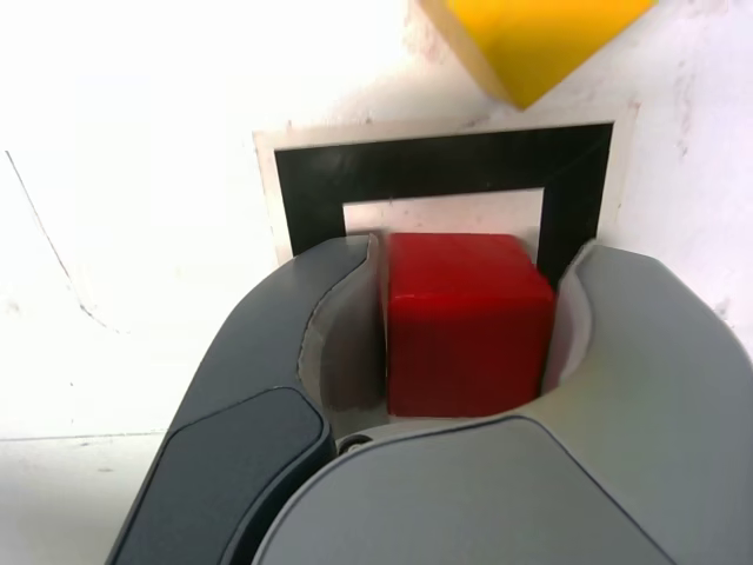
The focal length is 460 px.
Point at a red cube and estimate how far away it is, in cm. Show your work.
Position in the image: (468, 300)
Edge pixels: (388, 324), (551, 324)
Span in pixels = 551 - 388 = 163 px
Actual span ≈ 3.9 cm
Depth = focal length * actual span / span in pixels = 460 * 3.9 / 163 = 11.0 cm
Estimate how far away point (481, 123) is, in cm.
12.9
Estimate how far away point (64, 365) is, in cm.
17.3
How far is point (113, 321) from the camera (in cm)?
16.3
